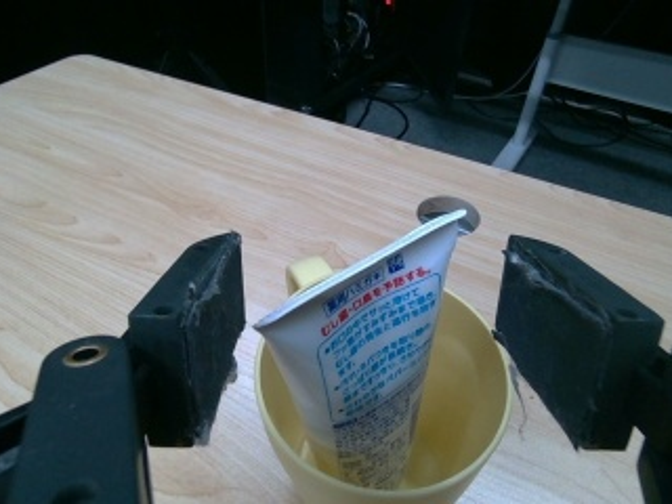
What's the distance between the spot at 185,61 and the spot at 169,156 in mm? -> 1188
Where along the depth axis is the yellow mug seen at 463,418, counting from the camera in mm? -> 187
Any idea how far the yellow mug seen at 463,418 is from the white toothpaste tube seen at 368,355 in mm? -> 88
